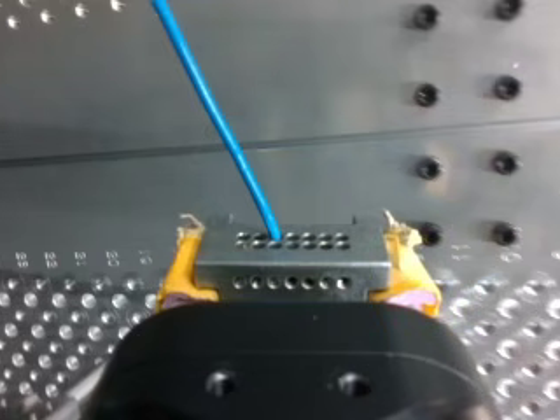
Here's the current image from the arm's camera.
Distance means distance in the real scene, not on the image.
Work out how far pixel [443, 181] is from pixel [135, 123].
0.165 m
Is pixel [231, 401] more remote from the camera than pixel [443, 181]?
No
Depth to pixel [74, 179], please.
0.312 m
